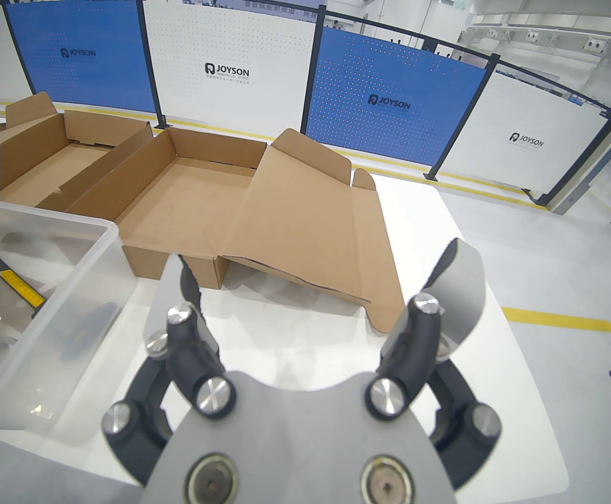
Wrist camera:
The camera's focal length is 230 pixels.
Question: Which object has the greater depth, point [516, 119] or point [101, 104]?
Answer: point [101, 104]

Question: how far apart point [101, 104] and point [66, 307]
A rough figure will do.
Answer: 3.3m

Question: Not the pixel distance, the real one: how far is point [105, 343] from point [471, 131]? A rough figure will do.
Answer: 2.9m

Question: Point [471, 131] — depth? A rough figure will do.
Answer: 2.1m

Question: Let me know the depth of point [66, 307]. A rough figure will do.
Answer: 0.2m

Question: Work out how far point [285, 97] is from point [159, 269]. A rough figure will do.
Answer: 2.3m

Question: what is distance of point [285, 97] to the camera
A rough figure will do.
Answer: 2.1m

